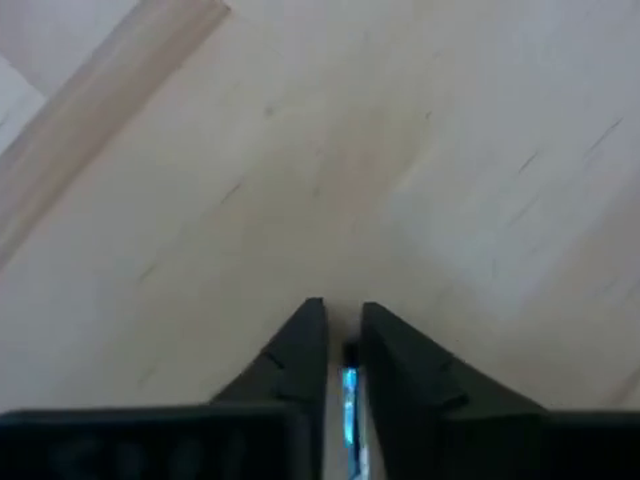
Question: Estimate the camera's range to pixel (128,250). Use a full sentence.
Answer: In camera coordinates, pixel (128,250) has a depth of 3.9in.

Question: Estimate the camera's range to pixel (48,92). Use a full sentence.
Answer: In camera coordinates, pixel (48,92) has a depth of 4.0in.

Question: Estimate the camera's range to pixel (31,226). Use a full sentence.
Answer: In camera coordinates, pixel (31,226) has a depth of 4.0in.

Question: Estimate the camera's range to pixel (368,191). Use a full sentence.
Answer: In camera coordinates, pixel (368,191) has a depth of 3.8in.

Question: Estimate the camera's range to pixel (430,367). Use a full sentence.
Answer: In camera coordinates, pixel (430,367) has a depth of 2.8in.

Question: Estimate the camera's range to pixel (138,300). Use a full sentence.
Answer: In camera coordinates, pixel (138,300) has a depth of 3.9in.

